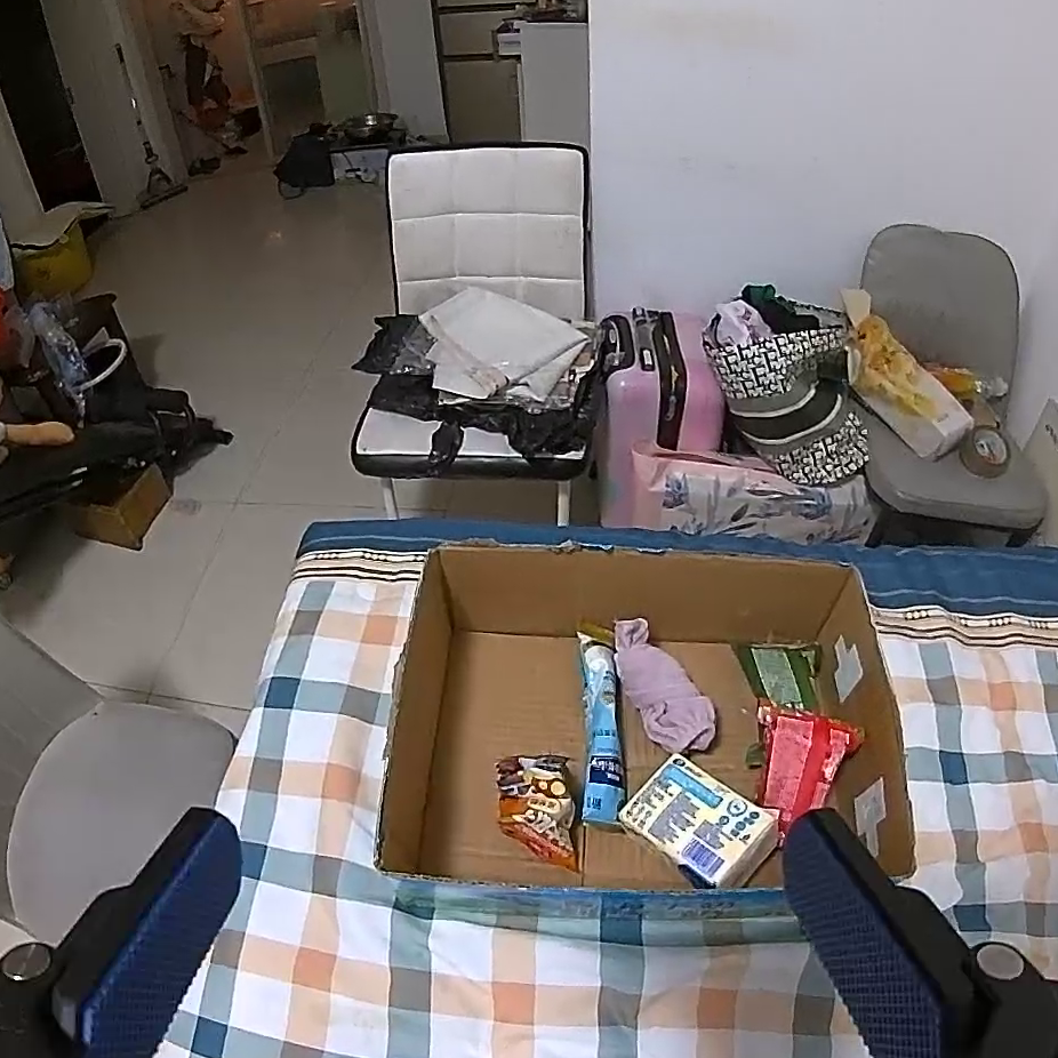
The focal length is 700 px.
In a horizontally flipped copy of this photo, which side of the light blue tube would the red packet located at (803, 753) be on: right or left?
left
If the photo were rotated 180 degrees, which side would the green packet located at (775, 673) end up on, right or left?
left
